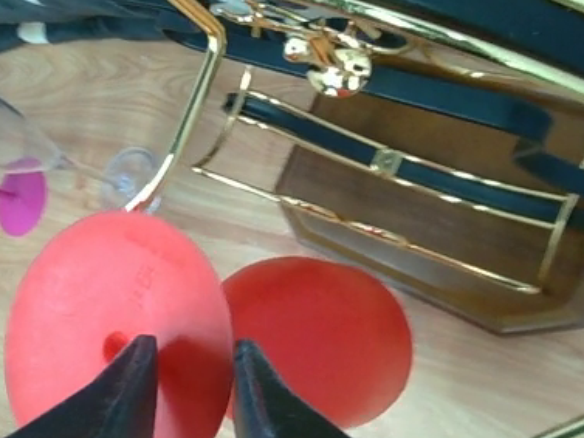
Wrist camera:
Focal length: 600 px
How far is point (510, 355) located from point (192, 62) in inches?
13.1 inches
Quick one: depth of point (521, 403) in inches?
13.9 inches
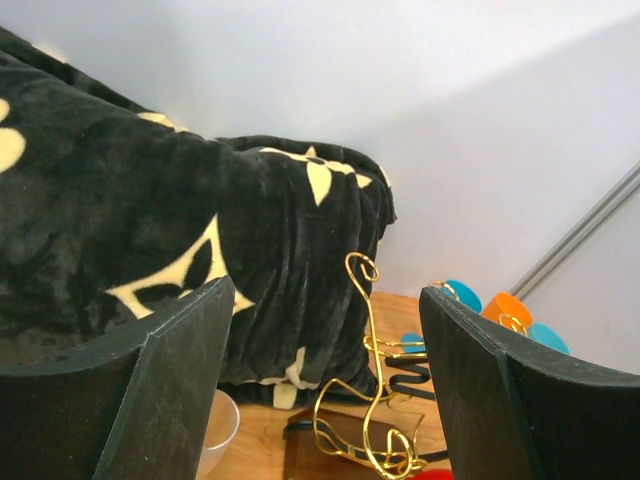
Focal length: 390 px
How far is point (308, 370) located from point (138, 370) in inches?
18.5 inches
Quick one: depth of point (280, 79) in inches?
22.5 inches
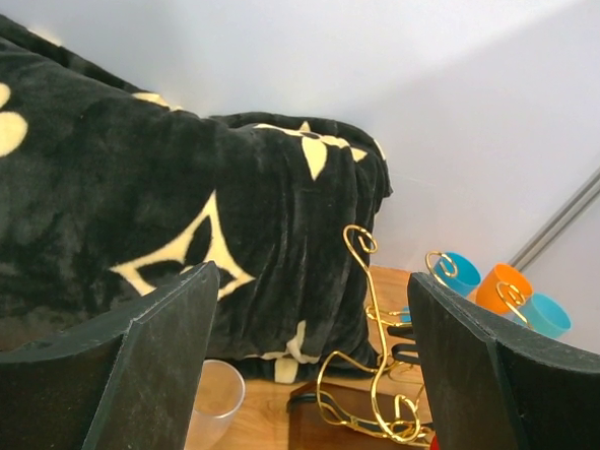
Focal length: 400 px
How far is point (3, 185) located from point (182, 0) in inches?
12.5 inches
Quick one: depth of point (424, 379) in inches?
4.9 inches
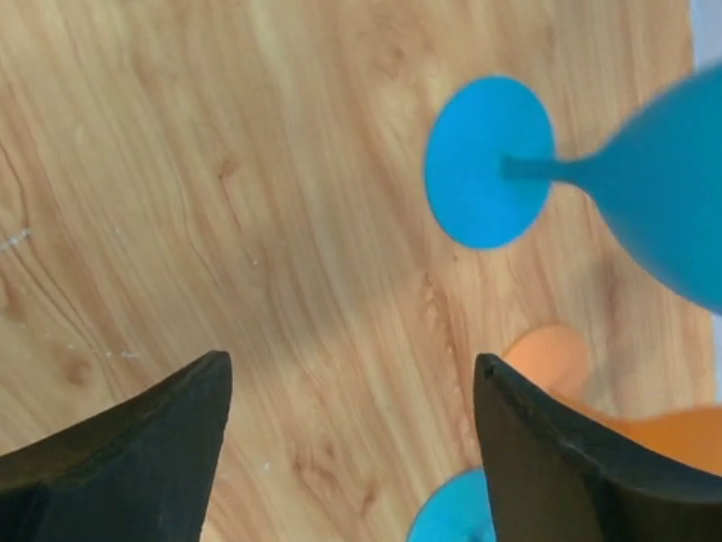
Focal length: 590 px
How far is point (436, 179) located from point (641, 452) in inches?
6.9 inches
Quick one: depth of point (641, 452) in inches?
3.3 inches
